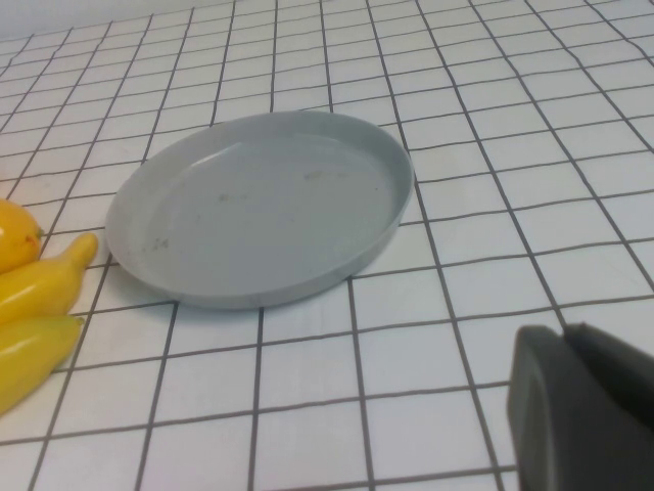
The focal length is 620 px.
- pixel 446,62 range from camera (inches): 21
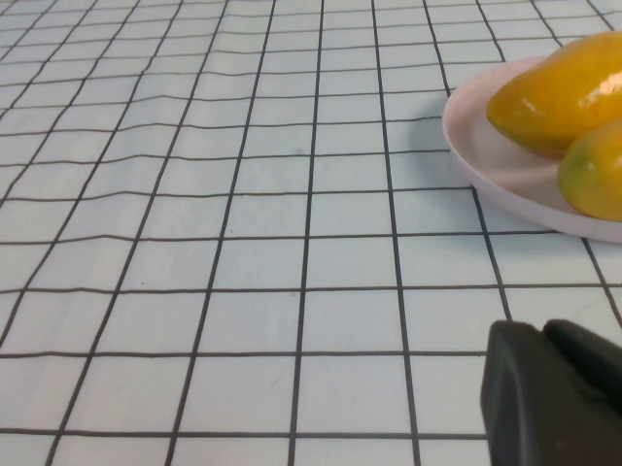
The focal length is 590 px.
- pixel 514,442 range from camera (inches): 3
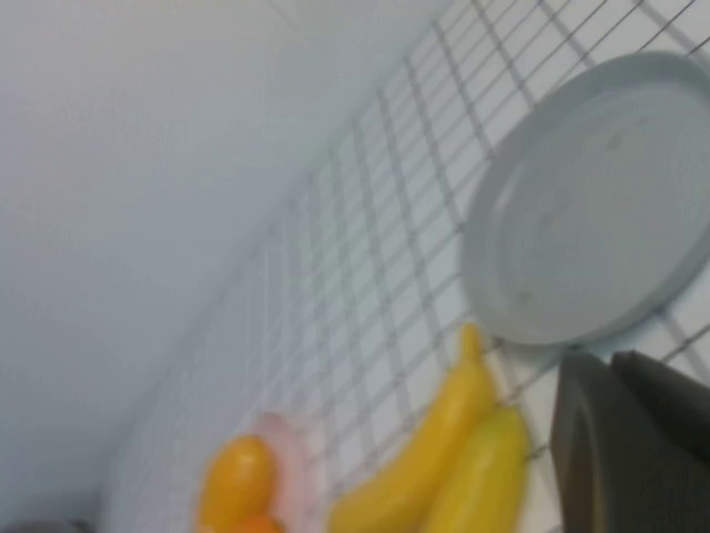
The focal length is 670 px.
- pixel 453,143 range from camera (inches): 23
